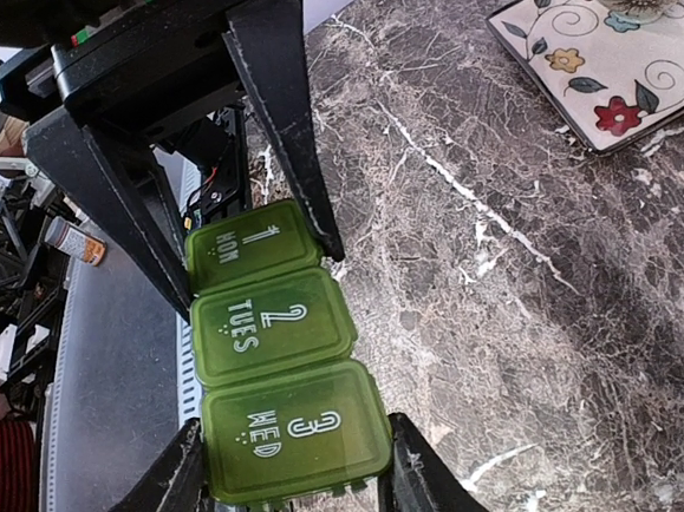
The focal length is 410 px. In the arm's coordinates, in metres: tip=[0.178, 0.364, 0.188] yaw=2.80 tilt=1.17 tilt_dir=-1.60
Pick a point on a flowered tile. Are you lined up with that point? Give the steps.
Flowered tile: pixel (608, 72)
Where the gripper would land if lowered straight down: (296, 434)
Gap right in the image ~ 0.192 m
Gap up in the image ~ 0.230 m
Image right, in the arm's axes = (cos(yaw), sin(yaw)) = (cos(2.80), sin(2.80)) = (-0.942, 0.335)
Image up, in the arm's axes = (-sin(yaw), cos(yaw)) = (-0.335, -0.942)
Move = gap right * image right + gap up * image up = 0.192 * (-0.942, 0.335) + 0.230 * (-0.335, -0.942) = (-0.258, -0.152) m
Goal = tip + move = (0.178, 0.364) + (-0.258, -0.152) = (-0.080, 0.212) m
Length of the move = sqrt((-0.258)**2 + (-0.152)**2) = 0.299 m
Lined up (within 0.02 m)? 0.299 >= 0.02, so no
